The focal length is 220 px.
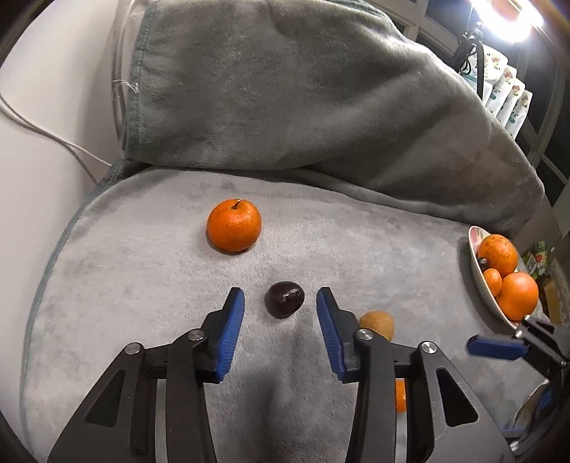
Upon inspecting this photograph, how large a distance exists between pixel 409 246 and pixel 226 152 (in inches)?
8.61

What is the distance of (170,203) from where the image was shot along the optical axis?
17.7 cm

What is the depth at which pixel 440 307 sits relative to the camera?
0.538ft

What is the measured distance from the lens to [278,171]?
0.23 meters

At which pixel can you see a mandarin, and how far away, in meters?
(234, 225), 0.147 meters

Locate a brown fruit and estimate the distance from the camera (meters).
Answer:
(378,323), 0.124 meters

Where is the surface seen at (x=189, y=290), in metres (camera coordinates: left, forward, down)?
(0.061, 0.133, 0.035)

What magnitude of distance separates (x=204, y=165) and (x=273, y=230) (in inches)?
4.19

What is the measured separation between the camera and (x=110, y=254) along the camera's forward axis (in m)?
0.13

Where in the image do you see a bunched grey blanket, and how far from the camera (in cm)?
(303, 93), 16.6 cm

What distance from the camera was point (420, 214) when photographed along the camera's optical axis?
26.7cm

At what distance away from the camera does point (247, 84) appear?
0.16 meters

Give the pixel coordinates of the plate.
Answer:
[476, 264]

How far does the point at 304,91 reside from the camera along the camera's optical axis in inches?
6.51

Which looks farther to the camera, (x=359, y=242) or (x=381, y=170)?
(x=381, y=170)

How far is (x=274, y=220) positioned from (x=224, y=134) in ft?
0.33

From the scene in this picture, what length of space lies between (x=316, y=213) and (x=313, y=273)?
69mm

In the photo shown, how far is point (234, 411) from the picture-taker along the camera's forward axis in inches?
3.50

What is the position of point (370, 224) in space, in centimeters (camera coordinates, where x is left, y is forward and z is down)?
(-9.5, 22.0, -1.3)

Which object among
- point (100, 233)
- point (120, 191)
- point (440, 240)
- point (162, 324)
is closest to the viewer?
point (162, 324)

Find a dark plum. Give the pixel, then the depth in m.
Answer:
[284, 299], 0.131 m

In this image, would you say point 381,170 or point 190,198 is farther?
point 381,170

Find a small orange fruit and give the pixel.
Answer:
(400, 395)
